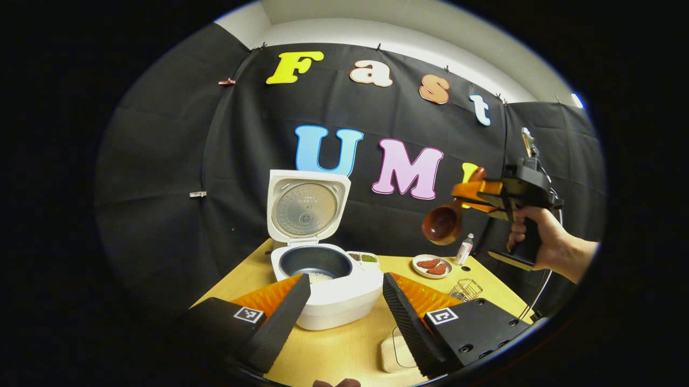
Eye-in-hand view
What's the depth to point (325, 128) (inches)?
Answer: 29.8 in
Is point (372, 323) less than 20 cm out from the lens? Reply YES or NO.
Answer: NO
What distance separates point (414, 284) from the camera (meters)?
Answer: 0.118 m
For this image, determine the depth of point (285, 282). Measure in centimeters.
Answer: 12.4 cm
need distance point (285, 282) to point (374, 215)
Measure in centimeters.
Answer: 74.0 cm
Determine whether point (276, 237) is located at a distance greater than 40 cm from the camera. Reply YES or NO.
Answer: YES
